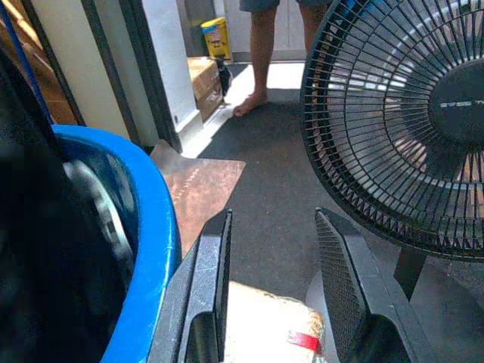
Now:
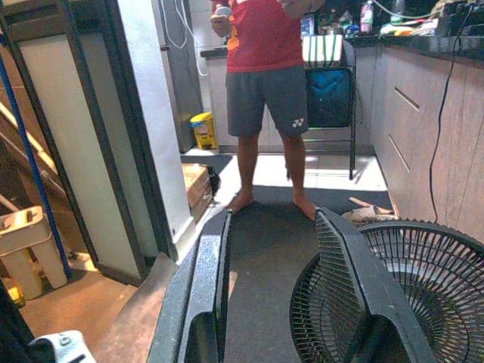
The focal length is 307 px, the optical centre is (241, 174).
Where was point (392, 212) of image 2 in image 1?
hidden
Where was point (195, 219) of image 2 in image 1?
[202, 116]
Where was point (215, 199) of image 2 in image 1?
[226, 100]
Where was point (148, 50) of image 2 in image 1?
out of view
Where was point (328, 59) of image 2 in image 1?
out of view
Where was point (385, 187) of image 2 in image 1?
hidden
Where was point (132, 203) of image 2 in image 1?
[125, 74]
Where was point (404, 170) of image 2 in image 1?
hidden
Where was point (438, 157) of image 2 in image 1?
out of view
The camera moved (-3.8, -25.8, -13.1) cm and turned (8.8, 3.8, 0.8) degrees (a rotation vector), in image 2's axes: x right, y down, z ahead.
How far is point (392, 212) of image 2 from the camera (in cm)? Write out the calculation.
Match in image 1: hidden, so can't triangulate
Depth by eye ≈ 137.4 cm
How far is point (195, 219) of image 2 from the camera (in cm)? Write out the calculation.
Match in image 1: (202, 116)
Lens distortion: small
Without the rotation = (202, 116) rotated by (-8.8, -3.8, -0.8) degrees = (181, 164)
Parallax in y = 164 - 219 = -55 px
Pixels from centre = 164 - 174 = -10 px
Depth = (focal length · move down - pixels from centre · move ahead) / parallax = (307 · (-25.8) - (-10) · (-13.1)) / (-55) = (-7920.6 - 131) / (-55) = -8051.6 / (-55) = 146.4 cm
